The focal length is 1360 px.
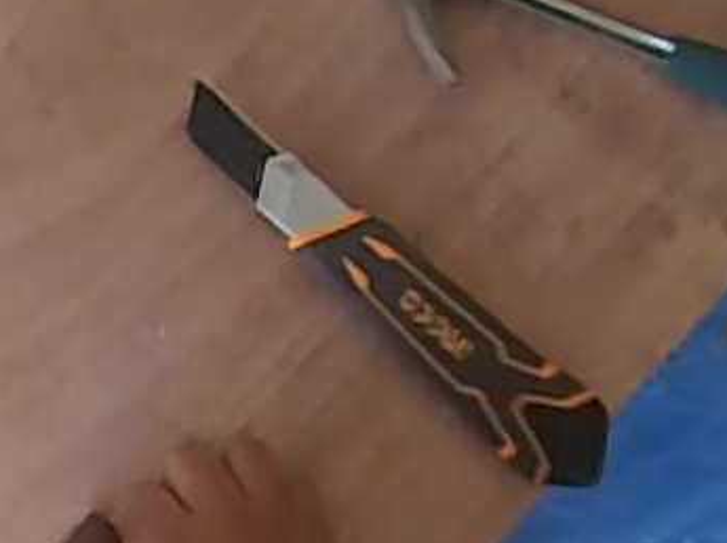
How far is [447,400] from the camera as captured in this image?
1.928ft

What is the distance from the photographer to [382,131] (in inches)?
23.94

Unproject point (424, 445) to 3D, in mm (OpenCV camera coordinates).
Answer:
(27, 76, 589)

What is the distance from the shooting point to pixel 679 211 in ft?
2.019

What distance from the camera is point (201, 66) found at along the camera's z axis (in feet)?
1.979

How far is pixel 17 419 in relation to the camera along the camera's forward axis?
1.908 ft

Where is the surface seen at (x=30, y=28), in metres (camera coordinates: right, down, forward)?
(-0.147, -0.107, 0.602)

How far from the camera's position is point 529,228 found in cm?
60.9

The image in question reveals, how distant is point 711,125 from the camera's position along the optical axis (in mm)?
618

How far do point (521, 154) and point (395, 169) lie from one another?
0.058 meters

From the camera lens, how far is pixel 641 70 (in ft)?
2.012

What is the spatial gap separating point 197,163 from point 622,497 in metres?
0.741

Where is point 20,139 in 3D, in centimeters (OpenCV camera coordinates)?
(-14.9, -5.7, 59.3)

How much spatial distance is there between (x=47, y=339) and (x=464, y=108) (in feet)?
0.684

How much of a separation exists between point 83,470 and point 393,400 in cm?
13.6

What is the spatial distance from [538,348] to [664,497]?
0.664 m

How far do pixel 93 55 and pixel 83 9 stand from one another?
0.021 metres

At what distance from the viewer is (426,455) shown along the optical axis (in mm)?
590
